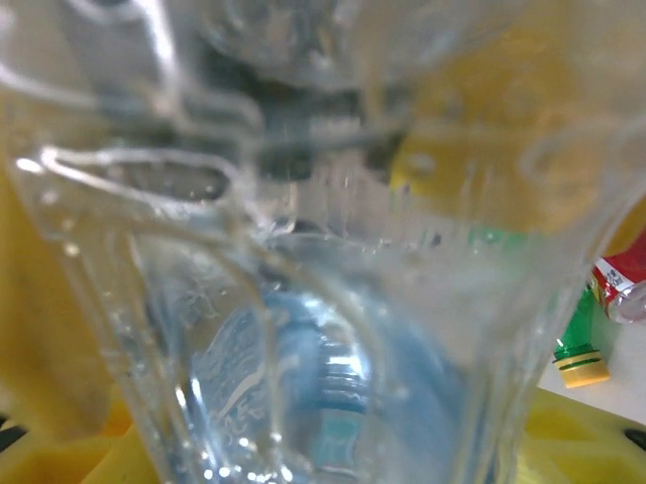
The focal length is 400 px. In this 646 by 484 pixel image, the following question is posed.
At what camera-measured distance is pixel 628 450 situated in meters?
0.06

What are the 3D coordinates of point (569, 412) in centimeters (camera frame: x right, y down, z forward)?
(4.4, 3.1, 7.0)

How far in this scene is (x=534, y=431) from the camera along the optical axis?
72 millimetres

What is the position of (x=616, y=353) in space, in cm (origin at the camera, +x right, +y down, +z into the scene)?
(21.6, 8.2, 28.8)

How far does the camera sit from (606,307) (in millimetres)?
271

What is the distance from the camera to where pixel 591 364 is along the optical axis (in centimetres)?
27.9

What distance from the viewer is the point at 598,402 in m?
0.28

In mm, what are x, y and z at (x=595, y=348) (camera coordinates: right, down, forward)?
(208, 81, 299)

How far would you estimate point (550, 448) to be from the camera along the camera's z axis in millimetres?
61

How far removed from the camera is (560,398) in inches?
2.92

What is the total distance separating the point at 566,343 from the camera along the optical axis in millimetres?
290

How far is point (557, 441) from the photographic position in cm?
6.4
